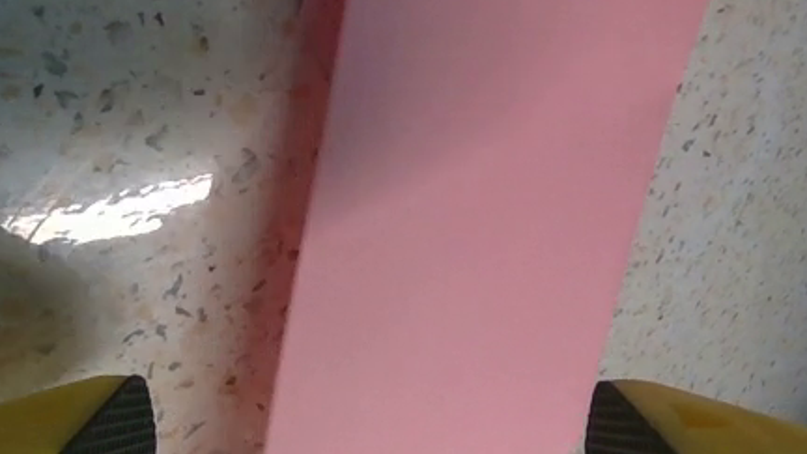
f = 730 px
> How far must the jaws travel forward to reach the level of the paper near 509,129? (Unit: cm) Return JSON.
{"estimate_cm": 5.1}
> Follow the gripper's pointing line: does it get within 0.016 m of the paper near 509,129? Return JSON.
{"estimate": false}
